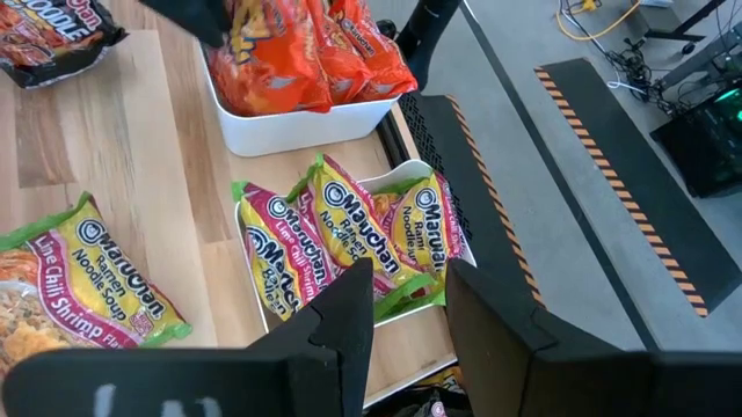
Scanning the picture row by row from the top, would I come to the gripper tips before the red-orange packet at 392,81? no
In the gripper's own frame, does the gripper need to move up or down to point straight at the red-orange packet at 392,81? up
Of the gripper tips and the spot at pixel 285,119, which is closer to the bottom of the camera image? the gripper tips
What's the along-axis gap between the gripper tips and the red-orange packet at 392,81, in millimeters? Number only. 308
